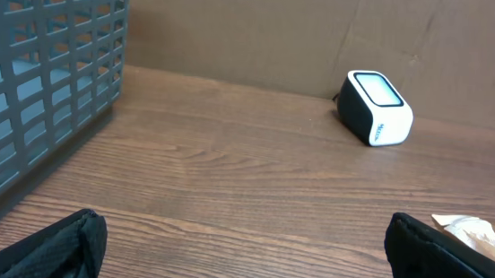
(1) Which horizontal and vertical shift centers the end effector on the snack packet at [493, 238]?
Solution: Right 0.266 meters; down 0.168 meters.
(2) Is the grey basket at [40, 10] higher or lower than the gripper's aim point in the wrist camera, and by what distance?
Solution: Up 0.053 meters.
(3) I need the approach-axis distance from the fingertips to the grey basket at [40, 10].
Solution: 0.165 meters.
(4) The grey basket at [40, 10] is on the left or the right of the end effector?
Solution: Left.
